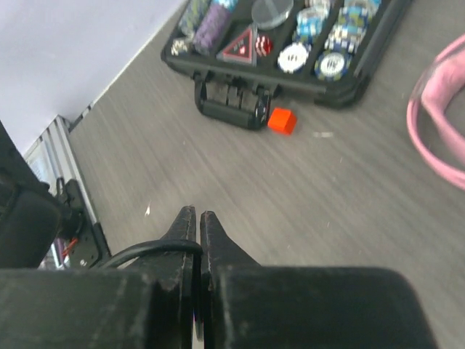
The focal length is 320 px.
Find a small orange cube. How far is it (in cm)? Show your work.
Position in the image: (282, 120)
Edge pixels: (270, 117), (295, 125)
Apparent size = √((295 - 270)² + (125 - 117)²) = 26 px
Physical size ≈ 3.4 cm
Depth = focal length × physical size / apparent size = 320 × 3.4 / 26 = 41.8 cm
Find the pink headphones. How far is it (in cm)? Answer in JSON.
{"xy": [461, 63], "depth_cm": 30.2}
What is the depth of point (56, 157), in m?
0.718
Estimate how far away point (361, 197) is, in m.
0.352
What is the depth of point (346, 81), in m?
0.349
